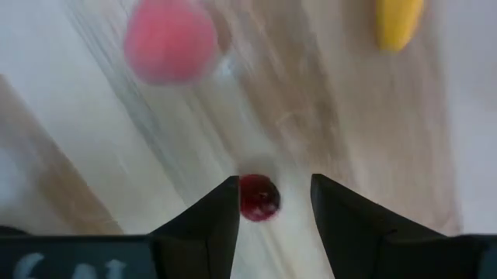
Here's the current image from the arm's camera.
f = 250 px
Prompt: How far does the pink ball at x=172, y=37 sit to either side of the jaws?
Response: left by 0.041 m

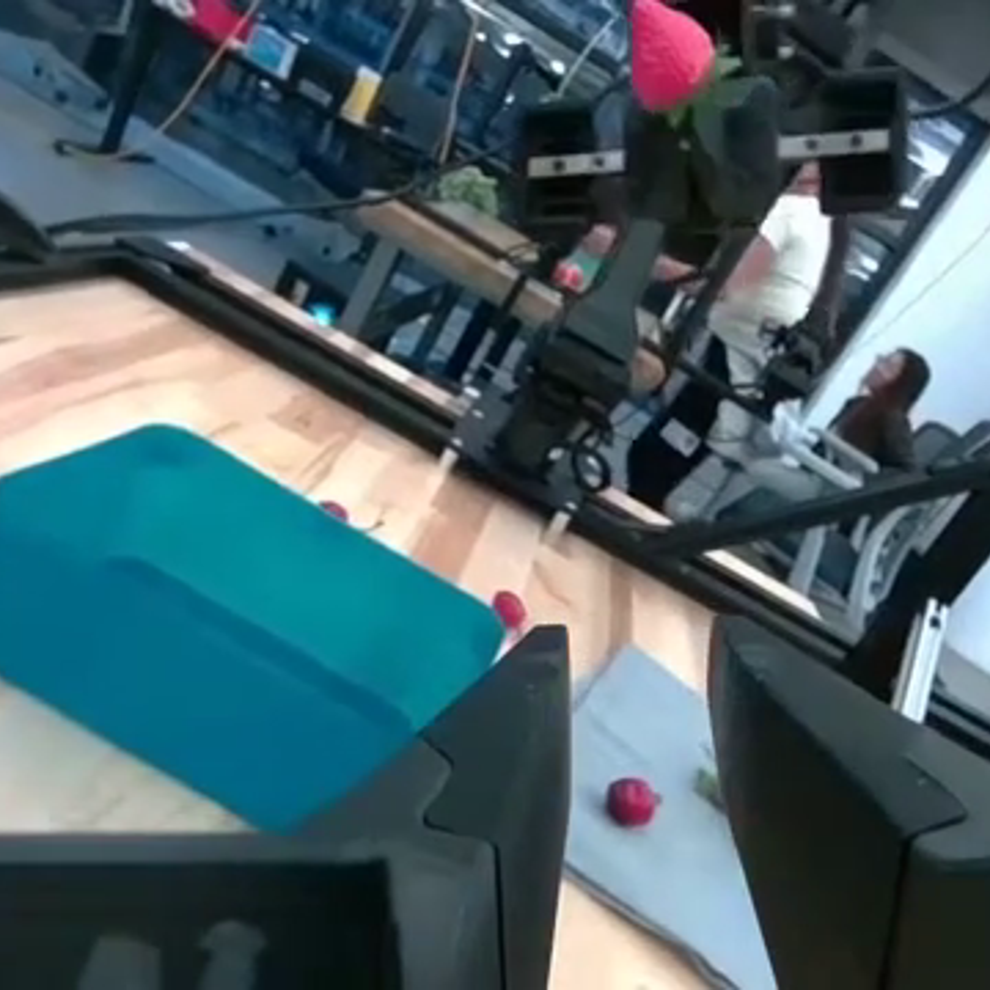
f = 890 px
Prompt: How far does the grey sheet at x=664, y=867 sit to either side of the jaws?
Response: right by 0.041 m

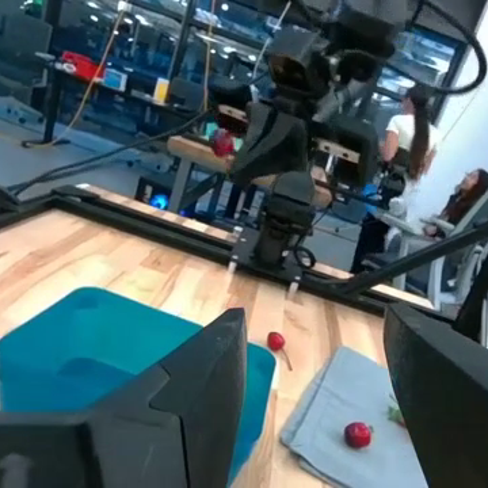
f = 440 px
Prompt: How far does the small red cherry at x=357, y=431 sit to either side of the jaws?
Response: right by 0.067 m

